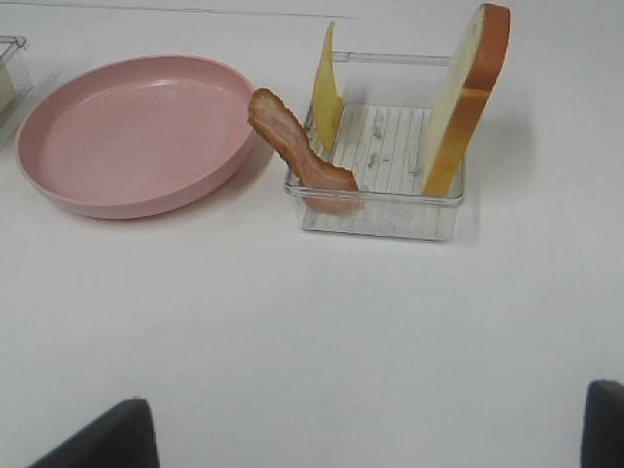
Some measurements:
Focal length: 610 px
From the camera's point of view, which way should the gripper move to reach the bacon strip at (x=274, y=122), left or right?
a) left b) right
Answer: a) left
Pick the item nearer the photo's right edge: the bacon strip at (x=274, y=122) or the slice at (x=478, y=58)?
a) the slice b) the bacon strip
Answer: a) the slice
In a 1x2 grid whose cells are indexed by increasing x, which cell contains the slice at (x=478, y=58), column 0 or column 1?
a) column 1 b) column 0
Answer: a) column 1
